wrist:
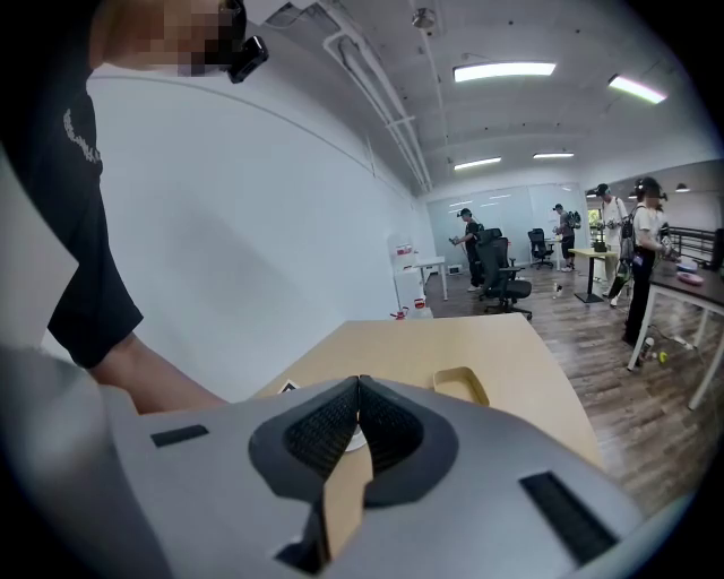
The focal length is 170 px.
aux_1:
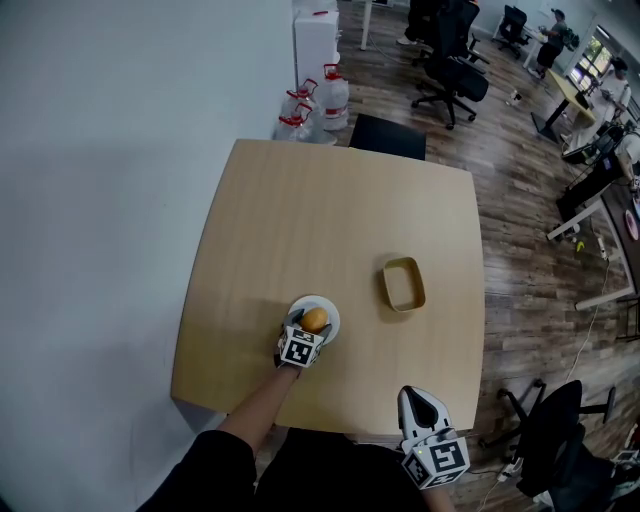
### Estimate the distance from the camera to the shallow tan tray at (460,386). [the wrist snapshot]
38.6 centimeters

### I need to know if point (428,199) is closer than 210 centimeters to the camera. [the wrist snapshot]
No

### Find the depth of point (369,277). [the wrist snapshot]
144.2 centimeters

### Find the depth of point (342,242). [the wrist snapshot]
113.8 centimeters

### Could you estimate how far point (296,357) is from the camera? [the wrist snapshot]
72.9 centimeters

